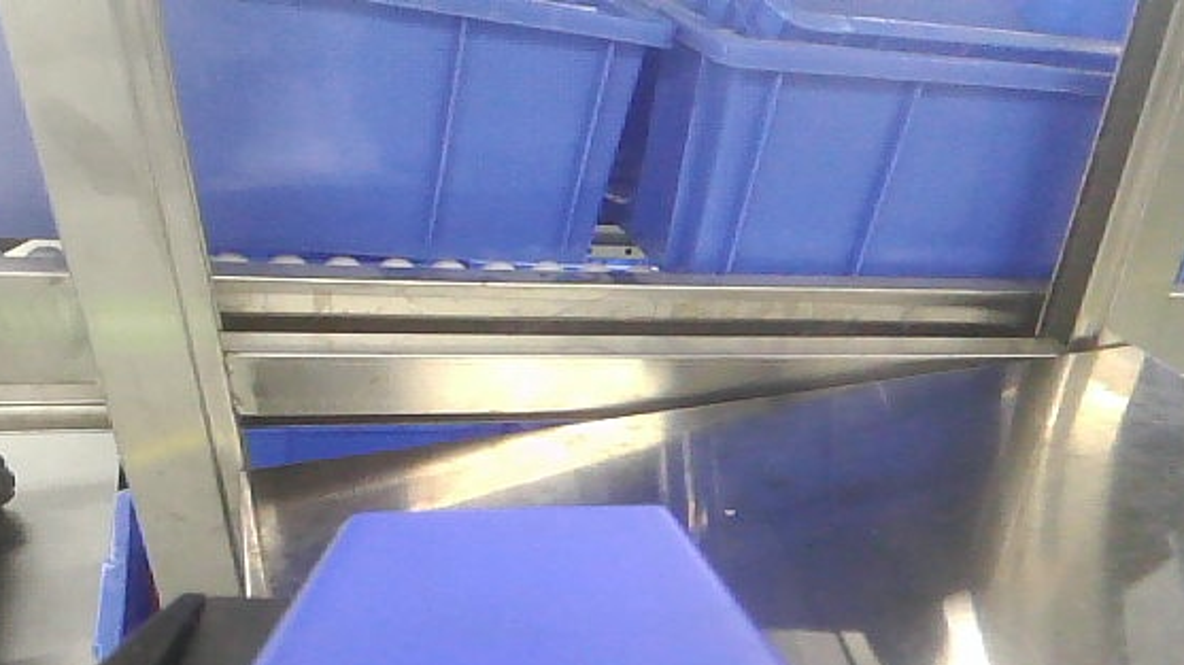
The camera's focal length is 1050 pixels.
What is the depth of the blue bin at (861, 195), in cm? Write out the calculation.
Actual size ≈ 14.5 cm
Edge pixels: (849, 274), (884, 52)
Size in pixels = √((884 - 849)² + (274 - 52)²) = 225 px
Distance from the camera = focal length · actual size / size in pixels = 1050 · 14.5 / 225 = 67.7 cm
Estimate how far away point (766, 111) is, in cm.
63.9
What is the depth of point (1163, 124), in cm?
63.6
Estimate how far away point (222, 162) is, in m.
0.606
